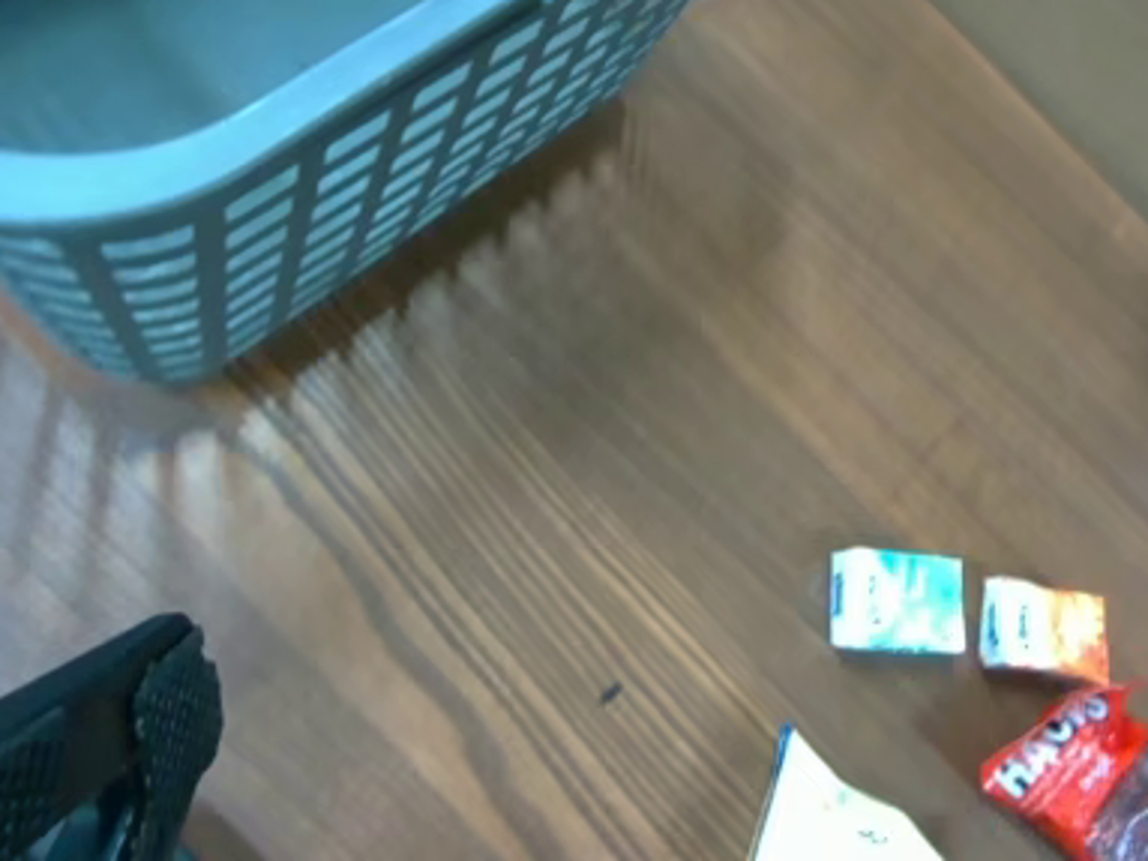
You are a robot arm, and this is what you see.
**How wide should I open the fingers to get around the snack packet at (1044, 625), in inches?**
roughly 1.8 inches

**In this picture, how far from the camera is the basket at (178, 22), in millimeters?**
roughly 502 millimeters

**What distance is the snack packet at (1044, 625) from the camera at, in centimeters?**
roughly 56.1 centimeters

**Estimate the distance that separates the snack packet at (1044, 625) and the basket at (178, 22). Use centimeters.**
roughly 57.8 centimeters

